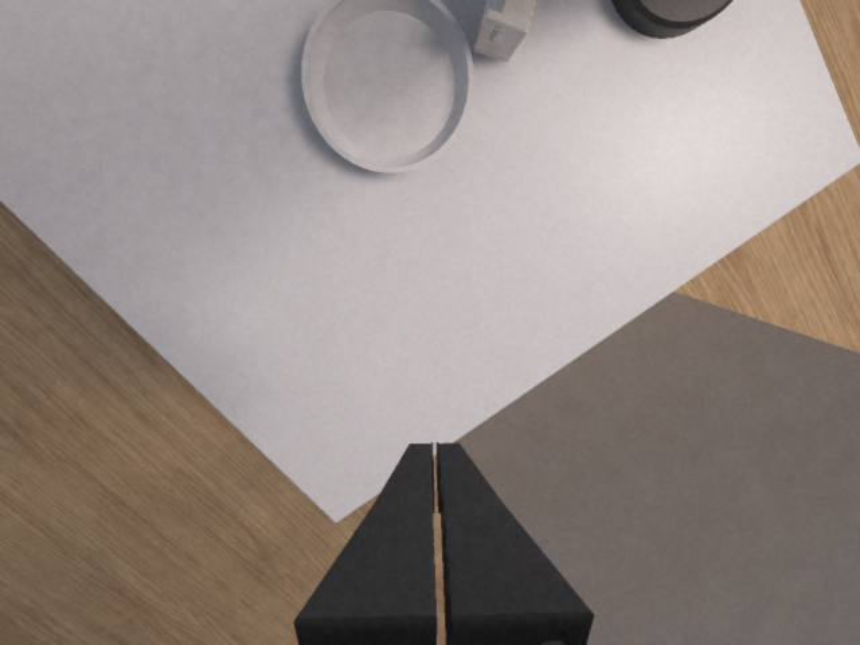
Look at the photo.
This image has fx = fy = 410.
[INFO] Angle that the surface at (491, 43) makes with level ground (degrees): 90
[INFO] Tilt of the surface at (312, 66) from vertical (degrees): 32
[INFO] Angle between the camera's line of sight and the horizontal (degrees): 74
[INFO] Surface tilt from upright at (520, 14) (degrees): 90
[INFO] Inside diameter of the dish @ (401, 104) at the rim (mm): 106
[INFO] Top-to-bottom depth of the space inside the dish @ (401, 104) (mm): 13
